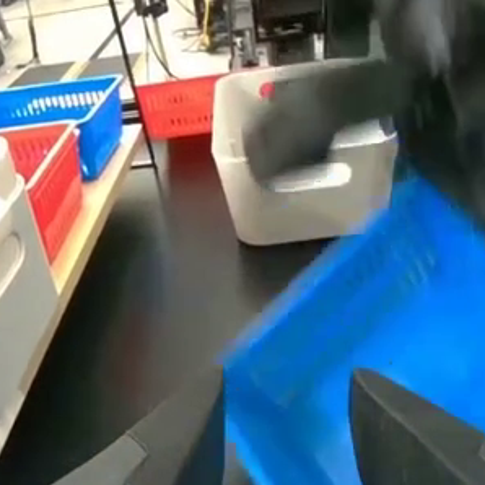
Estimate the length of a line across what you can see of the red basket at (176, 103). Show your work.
Actual size ≈ 5.9 cm
Edge pixels: (178, 79), (185, 136)
Size in pixels = √((185 - 178)² + (136 - 79)²) = 57 px
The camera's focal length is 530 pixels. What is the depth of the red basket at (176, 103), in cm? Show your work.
Depth = focal length × actual size / size in pixels = 530 × 5.9 / 57 = 54.9 cm
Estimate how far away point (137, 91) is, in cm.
55.7
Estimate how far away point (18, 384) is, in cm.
29.8
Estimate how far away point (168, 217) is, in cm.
48.9
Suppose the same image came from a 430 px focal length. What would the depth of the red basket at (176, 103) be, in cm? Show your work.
Depth = focal length × actual size / size in pixels = 430 × 5.9 / 57 = 44.5 cm
